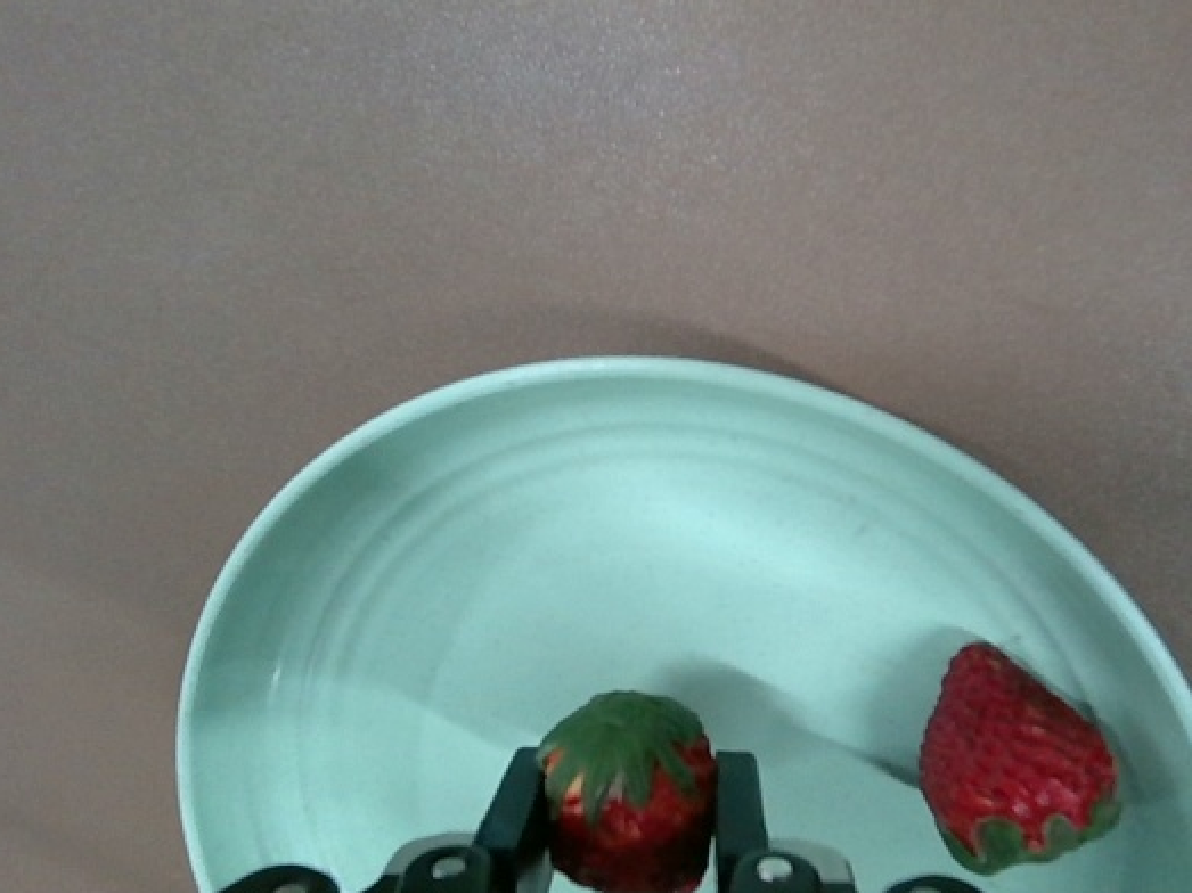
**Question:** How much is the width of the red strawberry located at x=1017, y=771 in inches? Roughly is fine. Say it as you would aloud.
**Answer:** One inch

